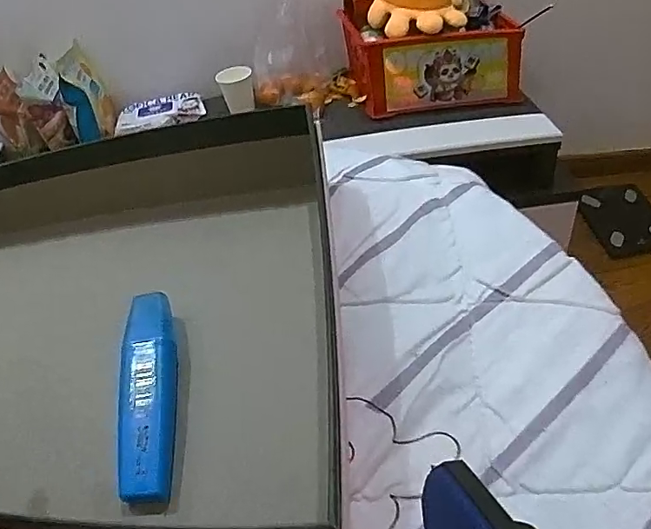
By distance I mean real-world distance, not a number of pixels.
**Question:** Can you measure the spot at (307, 512) to the spot at (361, 291)? Roughly is fine.
**Answer:** 12 centimetres

**Question:** Is it the case that the spot at (605, 4) lies farther from the camera than the spot at (361, 291)? Return a boolean.
**Answer:** True

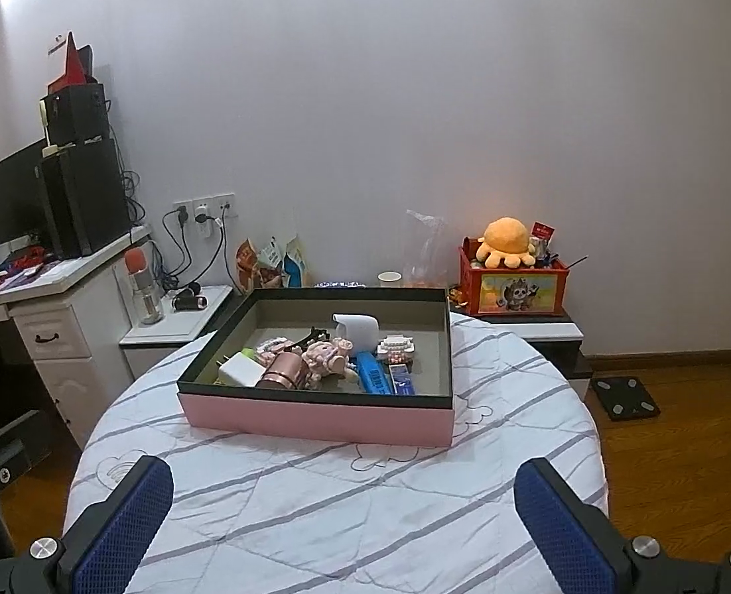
**Question:** Can you measure the spot at (468, 258) to the spot at (666, 292)? Roughly is fine.
**Answer:** 96 centimetres

